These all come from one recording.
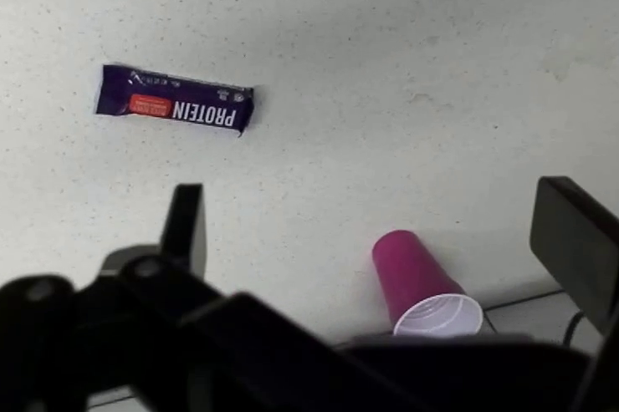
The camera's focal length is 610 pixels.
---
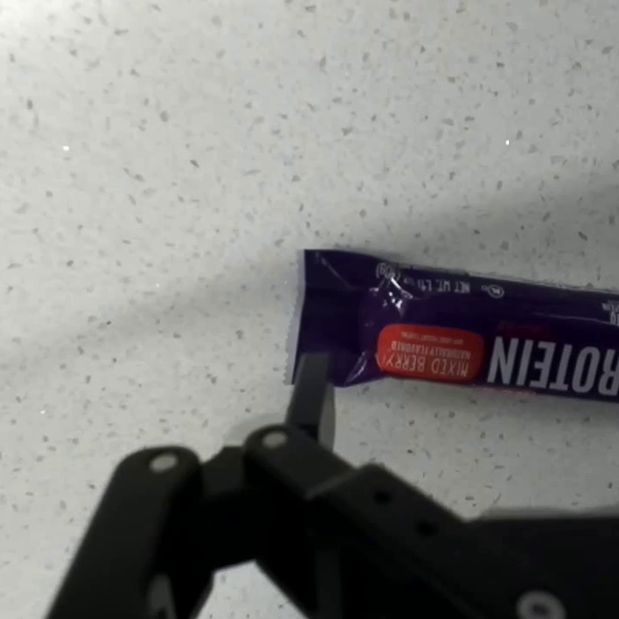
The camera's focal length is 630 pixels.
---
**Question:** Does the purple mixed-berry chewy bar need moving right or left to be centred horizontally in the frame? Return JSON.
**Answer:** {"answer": "left"}

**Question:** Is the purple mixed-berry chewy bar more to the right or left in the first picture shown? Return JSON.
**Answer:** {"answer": "left"}

